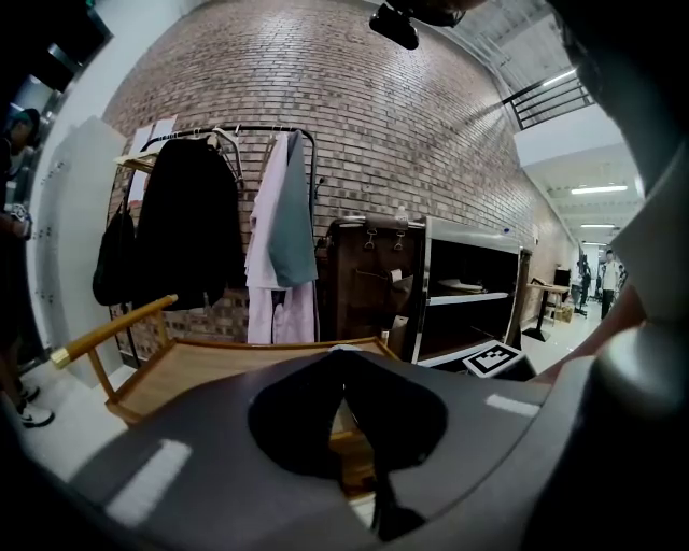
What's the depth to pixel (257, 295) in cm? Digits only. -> 54.0
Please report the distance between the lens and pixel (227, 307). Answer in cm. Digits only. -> 80.2
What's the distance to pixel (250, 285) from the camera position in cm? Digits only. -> 40.3
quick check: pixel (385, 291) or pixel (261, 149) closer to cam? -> pixel (385, 291)
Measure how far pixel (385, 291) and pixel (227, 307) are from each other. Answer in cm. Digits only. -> 86.4
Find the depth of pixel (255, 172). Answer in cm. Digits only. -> 75.9
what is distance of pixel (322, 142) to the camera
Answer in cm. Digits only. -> 83.3
